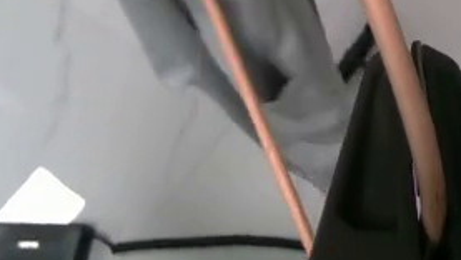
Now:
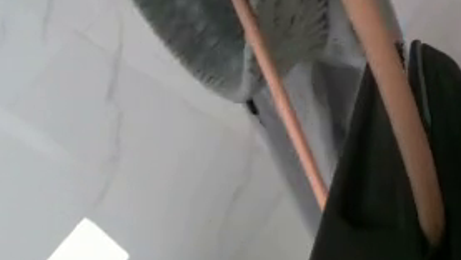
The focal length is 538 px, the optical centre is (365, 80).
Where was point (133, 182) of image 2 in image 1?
[83, 120]
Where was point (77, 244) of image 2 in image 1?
[28, 177]
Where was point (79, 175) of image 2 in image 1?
[28, 114]
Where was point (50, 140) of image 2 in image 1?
out of view
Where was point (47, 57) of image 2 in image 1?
out of view
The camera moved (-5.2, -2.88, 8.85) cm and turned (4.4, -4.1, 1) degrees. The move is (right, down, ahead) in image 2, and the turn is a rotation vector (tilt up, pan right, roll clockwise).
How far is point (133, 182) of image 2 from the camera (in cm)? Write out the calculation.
In image 1: (83, 120)
Lens distortion: small
Corrected for the turn = (83, 120) rotated by (-4.4, 4.1, -1) degrees = (129, 164)
Disparity in y = 164 − 182 = -18 px
Pixels from centre = 164 − 80 = 84 px
Depth = (focal length × move down − pixels from centre × move ahead) / disparity = (538 × (-2.88) − 84 × 8.85) / (-18) = (-1549.44 − 743.4) / (-18) = -2292.84 / (-18) = 127.4 cm
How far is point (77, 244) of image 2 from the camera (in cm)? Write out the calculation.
In image 1: (28, 177)
Lens distortion: too large to triangulate
Depth by eye ≈ 118.3 cm
